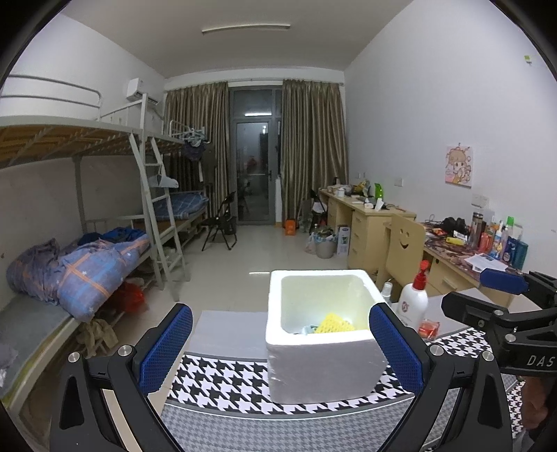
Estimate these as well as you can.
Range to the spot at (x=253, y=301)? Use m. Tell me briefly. Close to 1.78 meters.
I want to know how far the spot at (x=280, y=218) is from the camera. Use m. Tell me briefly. Maybe 3.90 meters.
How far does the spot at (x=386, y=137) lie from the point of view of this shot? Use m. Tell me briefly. Depth: 2.15 meters.
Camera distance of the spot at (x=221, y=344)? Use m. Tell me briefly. 0.40 meters from the camera.
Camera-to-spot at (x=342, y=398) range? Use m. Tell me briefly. That's 0.27 meters.
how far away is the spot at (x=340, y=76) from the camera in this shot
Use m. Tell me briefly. I'd say 3.01 meters.
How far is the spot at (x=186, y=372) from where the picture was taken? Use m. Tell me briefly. Looks like 0.32 meters.
